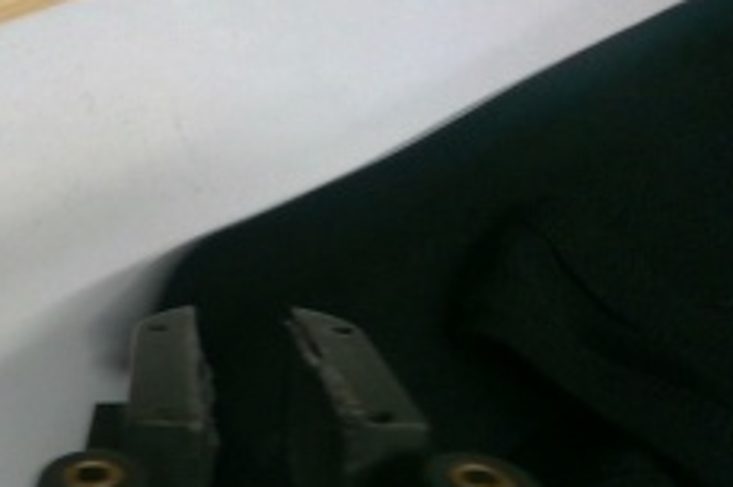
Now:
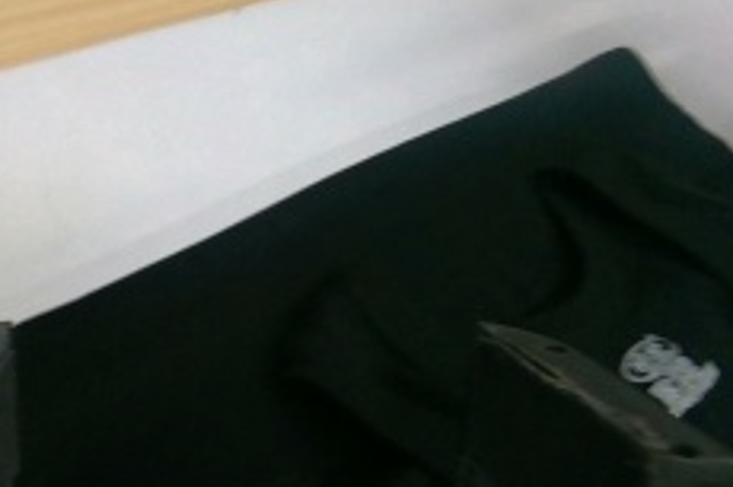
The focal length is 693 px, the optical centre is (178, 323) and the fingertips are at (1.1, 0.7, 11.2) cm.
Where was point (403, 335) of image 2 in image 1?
[607, 282]
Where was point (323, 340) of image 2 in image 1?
[509, 288]
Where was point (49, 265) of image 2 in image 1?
[186, 199]
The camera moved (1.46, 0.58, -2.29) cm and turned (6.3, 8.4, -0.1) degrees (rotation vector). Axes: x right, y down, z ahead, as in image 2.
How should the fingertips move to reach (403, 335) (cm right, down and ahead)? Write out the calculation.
In image 1: (607, 282)
Lens distortion: small
With the camera's turn undone = (607, 282) rotated by (-6.3, -8.4, 0.1) degrees = (477, 359)
Disparity in x = 477 − 403 = 74 px
Pixels from centre = 477 − 178 = 299 px
Depth = (focal length × move right − pixels from centre × move ahead) ÷ disparity = (693 × 1.46 − 299 × (-2.29)) ÷ 74 = (1011.78 − (-684.71)) ÷ 74 = 1696.49 ÷ 74 = 22.9 cm
Right of the camera = (x − centre x) × depth ÷ focal length = (403 − 178) × 22.9 ÷ 693 = 7.4 cm
Down from the camera = (y − centre y) × depth ÷ focal length = (335 − 323) × 22.9 ÷ 693 = 0.4 cm
Offset = (right, down, depth) − fingertips = (7.4, 0.4, 22.9) − (1.1, 0.7, 11.2) = (6.3, -0.3, 11.7) cm
Would the fingertips close on that exact spot? no
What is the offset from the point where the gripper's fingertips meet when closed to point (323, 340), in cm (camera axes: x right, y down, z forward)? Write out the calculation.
In image 1: (509, 288)
Lens distortion: small
With the camera's turn undone = (509, 288) rotated by (-6.3, -8.4, 0.1) degrees = (392, 365)
Disparity in x = 392 − 323 = 69 px
Pixels from centre = 392 − 178 = 214 px
Depth = (focal length × move right − pixels from centre × move ahead) ÷ disparity = (693 × 1.46 − 214 × (-2.29)) ÷ 69 = (1011.78 − (-490.06)) ÷ 69 = 1501.84 ÷ 69 = 21.8 cm
Right of the camera = (x − centre x) × depth ÷ focal length = (323 − 178) × 21.8 ÷ 693 = 4.6 cm
Down from the camera = (y − centre y) × depth ÷ focal length = (340 − 323) × 21.8 ÷ 693 = 0.5 cm
Offset = (right, down, depth) − fingertips = (4.6, 0.5, 21.8) − (1.1, 0.7, 11.2) = (3.5, -0.2, 10.6) cm
Would the fingertips close on that exact spot? no
